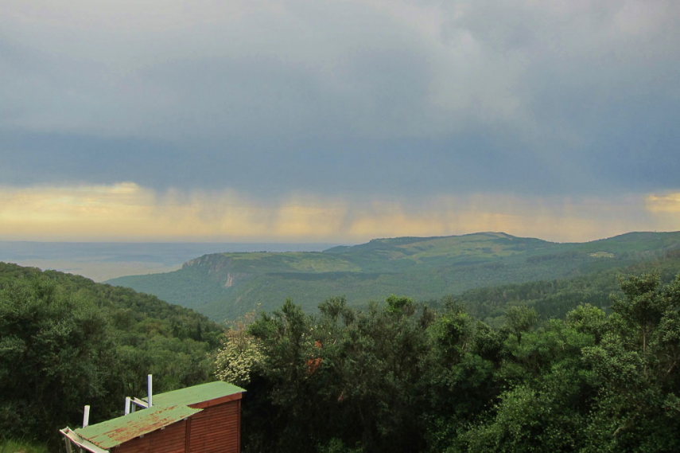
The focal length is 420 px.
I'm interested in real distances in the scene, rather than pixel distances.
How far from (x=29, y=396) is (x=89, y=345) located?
10.5ft

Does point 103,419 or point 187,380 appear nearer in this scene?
point 103,419

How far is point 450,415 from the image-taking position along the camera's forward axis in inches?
769

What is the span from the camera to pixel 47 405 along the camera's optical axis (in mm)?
20156

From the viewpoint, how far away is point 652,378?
42.7ft

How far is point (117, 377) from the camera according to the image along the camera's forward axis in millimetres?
24000

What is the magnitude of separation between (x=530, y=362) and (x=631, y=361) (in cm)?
686

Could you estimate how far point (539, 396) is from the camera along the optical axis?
53.7ft

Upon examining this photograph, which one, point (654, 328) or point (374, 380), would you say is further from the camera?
point (374, 380)

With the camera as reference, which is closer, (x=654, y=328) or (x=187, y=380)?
(x=654, y=328)

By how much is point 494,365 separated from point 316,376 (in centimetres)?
858

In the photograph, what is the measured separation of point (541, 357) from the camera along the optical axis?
63.0 feet

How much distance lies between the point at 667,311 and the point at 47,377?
25.2 meters

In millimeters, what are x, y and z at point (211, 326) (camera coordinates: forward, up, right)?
(73812, -17412, -22248)

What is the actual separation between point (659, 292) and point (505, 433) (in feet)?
24.3

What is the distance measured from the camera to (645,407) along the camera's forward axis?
12.9m

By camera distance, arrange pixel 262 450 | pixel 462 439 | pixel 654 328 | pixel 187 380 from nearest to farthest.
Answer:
pixel 654 328, pixel 462 439, pixel 262 450, pixel 187 380

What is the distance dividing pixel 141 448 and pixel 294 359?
8.24 metres

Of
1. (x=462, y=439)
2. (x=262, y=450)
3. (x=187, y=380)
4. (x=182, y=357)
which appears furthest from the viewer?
(x=182, y=357)

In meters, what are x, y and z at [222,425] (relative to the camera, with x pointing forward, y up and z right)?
(16.66, -7.80, -4.62)

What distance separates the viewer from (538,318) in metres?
23.7

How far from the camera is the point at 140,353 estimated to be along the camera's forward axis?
30172 mm

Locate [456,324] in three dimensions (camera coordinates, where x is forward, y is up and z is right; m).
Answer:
(19.83, -4.57, 5.42)
